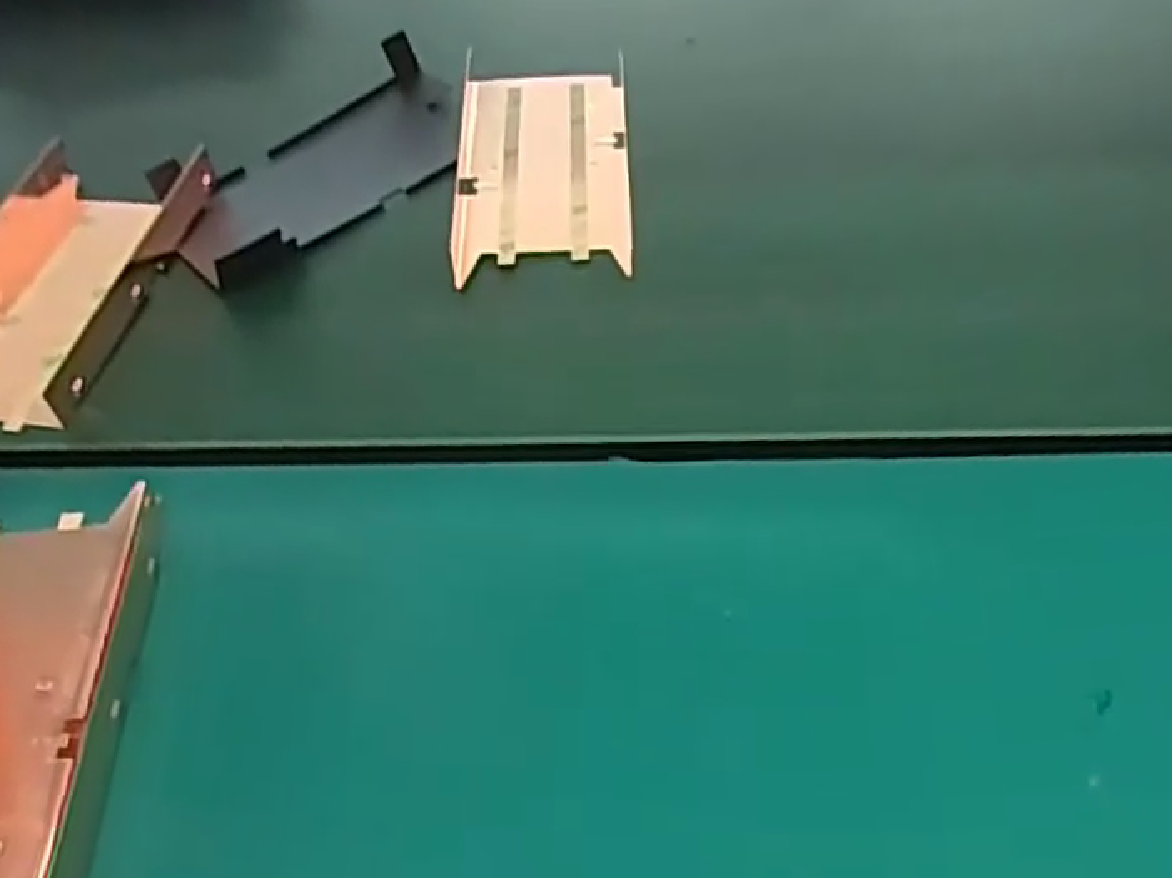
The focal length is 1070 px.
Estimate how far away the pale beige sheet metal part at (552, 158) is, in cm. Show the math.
Opposite edges: (621, 55), (621, 272)
Physical size ≈ 11.2 cm
Apparent size = 272 - 55 = 217 px
Depth = focal length · physical size / apparent size = 1070 · 11.2 / 217 = 55.2 cm
